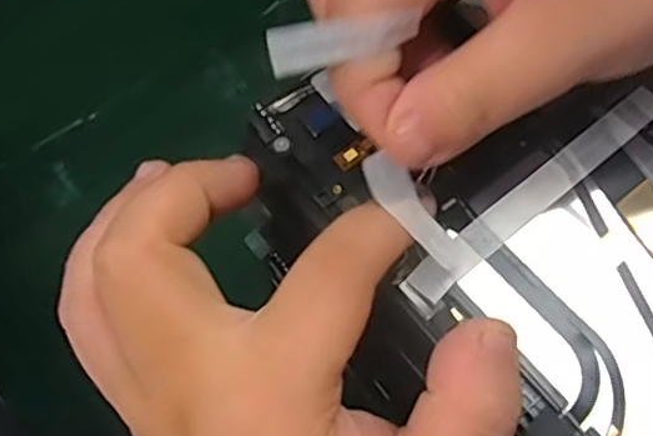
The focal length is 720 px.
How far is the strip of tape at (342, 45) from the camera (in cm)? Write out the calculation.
Edge pixels: (268, 54), (419, 26)
Real size ≈ 3.4 cm
Apparent size = √((419 - 268)² + (54 - 26)²) = 154 px
Depth = focal length · real size / apparent size = 720 · 3.4 / 154 = 15.9 cm
